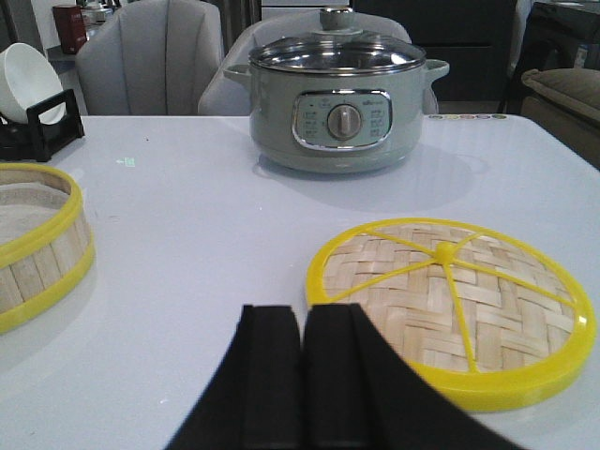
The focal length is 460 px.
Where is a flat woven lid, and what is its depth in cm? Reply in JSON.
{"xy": [450, 304], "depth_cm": 33.2}
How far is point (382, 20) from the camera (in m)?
0.97
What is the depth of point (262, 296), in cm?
39.5
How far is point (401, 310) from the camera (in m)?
0.33
